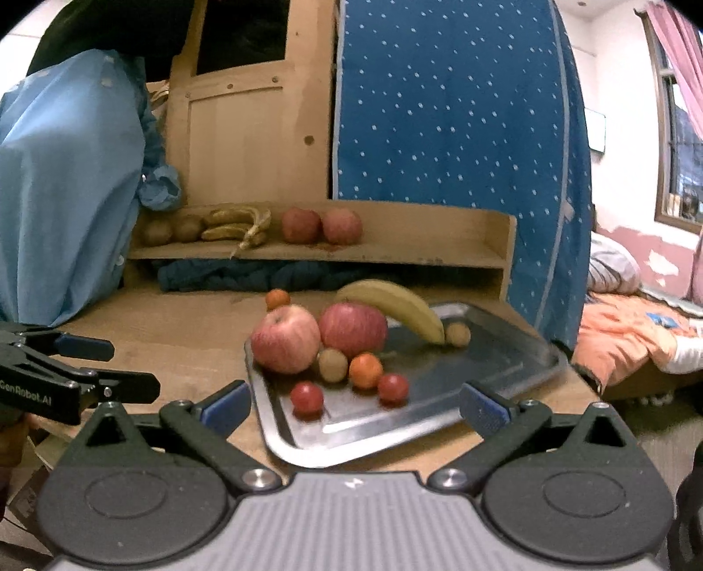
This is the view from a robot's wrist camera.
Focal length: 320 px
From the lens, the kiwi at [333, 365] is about 279 mm away.
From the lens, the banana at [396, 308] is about 334 mm away.
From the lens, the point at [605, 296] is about 1511 mm away.
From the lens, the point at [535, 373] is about 289 mm away.
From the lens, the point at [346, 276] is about 507 mm away.
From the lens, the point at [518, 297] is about 580 mm away.
